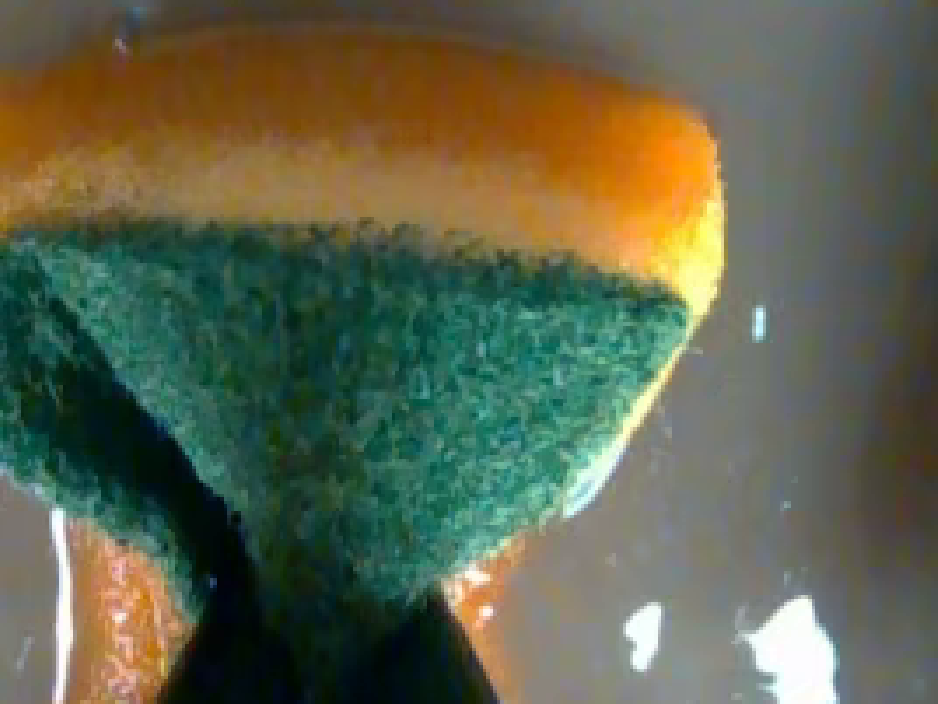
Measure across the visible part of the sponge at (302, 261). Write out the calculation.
Physical size ≈ 4.1 cm
Edge pixels: (302, 29), (302, 604)
Size in the image = 604 - 29 = 575 px
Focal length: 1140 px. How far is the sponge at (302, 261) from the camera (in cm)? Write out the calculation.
Depth = focal length · physical size / size in the image = 1140 · 4.1 / 575 = 8.1 cm
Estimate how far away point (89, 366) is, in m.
0.082
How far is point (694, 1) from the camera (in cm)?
8.6
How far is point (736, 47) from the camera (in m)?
0.086
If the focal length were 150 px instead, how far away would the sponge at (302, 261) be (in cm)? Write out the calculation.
Depth = focal length · physical size / size in the image = 150 · 4.1 / 575 = 1.1 cm
